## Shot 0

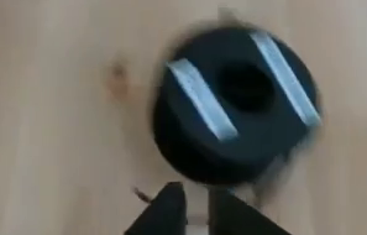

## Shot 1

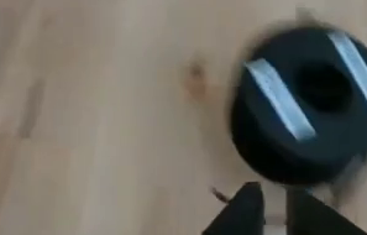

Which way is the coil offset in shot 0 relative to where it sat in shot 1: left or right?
Left.
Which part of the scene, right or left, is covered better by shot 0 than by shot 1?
Right.
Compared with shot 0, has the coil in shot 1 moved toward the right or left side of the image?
Right.
